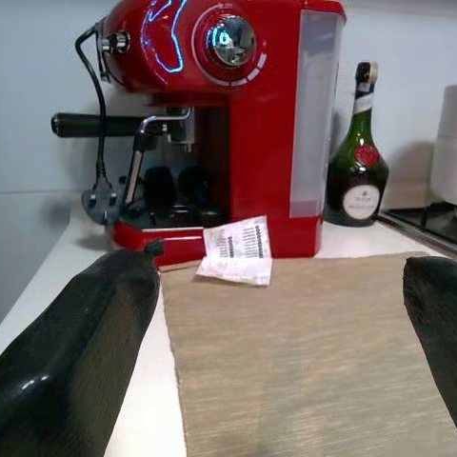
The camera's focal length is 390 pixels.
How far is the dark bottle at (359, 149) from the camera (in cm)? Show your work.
Real size ≈ 24.0 cm
Edge pixels: (353, 226), (368, 62)
Apparent size = √((368 − 353)² + (226 − 62)²) = 165 px
Depth = focal length × real size / apparent size = 390 × 24.0 / 165 = 56.7 cm
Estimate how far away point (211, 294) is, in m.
0.358
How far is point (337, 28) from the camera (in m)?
0.402
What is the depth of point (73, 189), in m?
0.576
